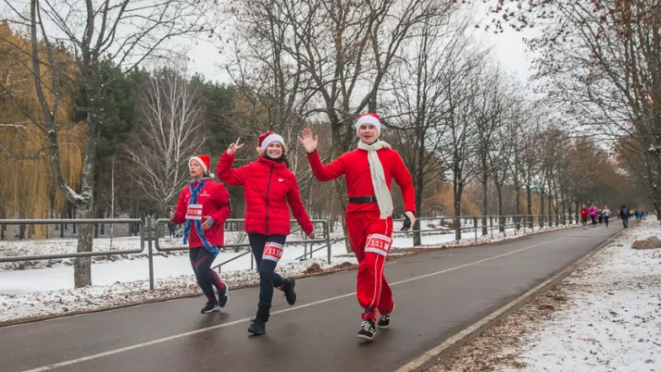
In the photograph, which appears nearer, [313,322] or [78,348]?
[78,348]

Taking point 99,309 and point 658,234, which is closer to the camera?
point 99,309

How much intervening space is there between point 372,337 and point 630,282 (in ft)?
20.0

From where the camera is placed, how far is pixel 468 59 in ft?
78.6

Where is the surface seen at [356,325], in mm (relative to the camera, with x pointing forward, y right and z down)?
(5803, 300, 1592)

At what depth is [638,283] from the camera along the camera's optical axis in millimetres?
8644

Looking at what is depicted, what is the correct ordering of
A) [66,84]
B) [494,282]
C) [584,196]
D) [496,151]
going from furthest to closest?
1. [584,196]
2. [496,151]
3. [66,84]
4. [494,282]

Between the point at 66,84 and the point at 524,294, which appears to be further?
the point at 66,84

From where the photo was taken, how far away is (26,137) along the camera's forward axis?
2087cm

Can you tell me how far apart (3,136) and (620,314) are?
2241 centimetres

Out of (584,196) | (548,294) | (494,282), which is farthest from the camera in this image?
(584,196)

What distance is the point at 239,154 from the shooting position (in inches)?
1264

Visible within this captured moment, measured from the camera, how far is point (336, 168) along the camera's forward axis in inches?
211

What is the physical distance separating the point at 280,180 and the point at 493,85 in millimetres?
26105

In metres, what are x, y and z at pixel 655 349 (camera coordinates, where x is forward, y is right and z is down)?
(4.34, 2.75, 1.38)

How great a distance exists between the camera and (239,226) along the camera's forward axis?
41.1 feet

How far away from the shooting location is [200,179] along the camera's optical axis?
22.1 ft

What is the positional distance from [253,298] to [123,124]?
37633mm

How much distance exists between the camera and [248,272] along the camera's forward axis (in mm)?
11683

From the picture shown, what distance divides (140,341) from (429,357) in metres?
2.87

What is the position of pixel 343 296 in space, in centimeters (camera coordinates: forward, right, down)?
(796, 21, 173)

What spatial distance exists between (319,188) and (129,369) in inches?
1515

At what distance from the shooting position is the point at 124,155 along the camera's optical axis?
42.7 meters
